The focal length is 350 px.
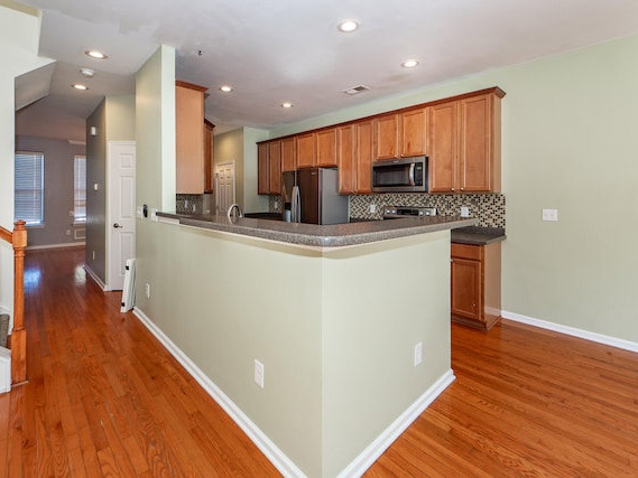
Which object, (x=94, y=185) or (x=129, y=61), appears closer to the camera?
(x=129, y=61)

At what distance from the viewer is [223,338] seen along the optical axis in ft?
6.85

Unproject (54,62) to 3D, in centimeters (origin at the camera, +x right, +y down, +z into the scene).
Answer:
(-247, -165, 317)

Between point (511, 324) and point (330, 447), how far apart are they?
285 cm

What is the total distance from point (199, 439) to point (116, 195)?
12.9 ft

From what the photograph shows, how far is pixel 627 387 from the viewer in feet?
7.84

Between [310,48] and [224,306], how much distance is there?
231 centimetres

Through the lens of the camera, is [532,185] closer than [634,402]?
No

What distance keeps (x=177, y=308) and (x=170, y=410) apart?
861 mm

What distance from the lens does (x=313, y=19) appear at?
2.52m

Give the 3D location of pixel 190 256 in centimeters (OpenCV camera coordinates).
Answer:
(-94, 13, 250)

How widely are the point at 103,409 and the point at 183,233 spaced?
122cm

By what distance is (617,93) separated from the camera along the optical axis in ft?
9.73

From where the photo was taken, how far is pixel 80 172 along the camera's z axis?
27.3 feet

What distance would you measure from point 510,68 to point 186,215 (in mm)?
3397

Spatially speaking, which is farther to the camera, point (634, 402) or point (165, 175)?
point (165, 175)

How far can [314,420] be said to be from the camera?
1459mm

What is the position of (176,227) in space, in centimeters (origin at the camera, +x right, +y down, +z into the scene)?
(-112, -9, 270)

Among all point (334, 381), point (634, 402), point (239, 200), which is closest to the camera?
point (334, 381)

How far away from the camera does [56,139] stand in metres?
7.89

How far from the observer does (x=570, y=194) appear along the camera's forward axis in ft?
10.7

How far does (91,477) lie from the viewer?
1531 millimetres

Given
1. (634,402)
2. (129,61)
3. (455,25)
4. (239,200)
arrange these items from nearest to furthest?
(634,402)
(455,25)
(129,61)
(239,200)
